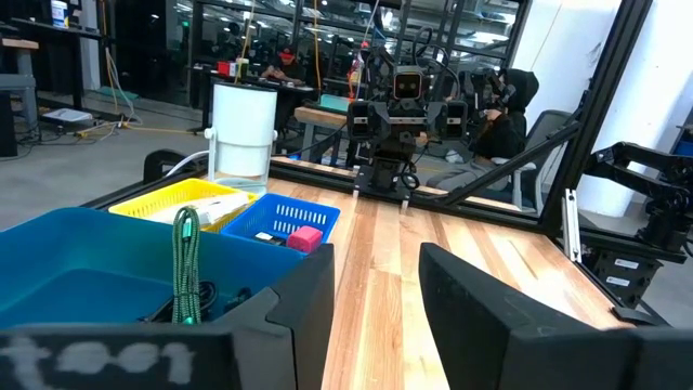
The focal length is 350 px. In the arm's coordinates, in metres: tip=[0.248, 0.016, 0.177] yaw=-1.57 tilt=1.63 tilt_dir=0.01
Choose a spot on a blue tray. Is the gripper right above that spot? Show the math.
Blue tray: at (88, 258)
Going straight down, the gripper lands: below the picture
Error right in the picture ≈ -0.260 m
Error up in the picture ≈ 0.233 m
Picture right, in the arm's axes = (cos(yaw), sin(yaw)) = (cos(-1.57), sin(-1.57)) = (0.001, -1.000)
Picture up, in the arm's axes = (-sin(yaw), cos(yaw)) = (1.000, 0.001)
Move = error right * picture right + error up * picture up = -0.260 * (0.001, -1.000) + 0.233 * (1.000, 0.001) = (0.233, 0.260) m
Goal = tip + move = (0.248, 0.016) + (0.233, 0.260) = (0.481, 0.276) m
Length of the move = sqrt(0.233^2 + 0.260^2) = 0.349 m
Lined up (within 0.02 m)? 0.349 >= 0.02, so no
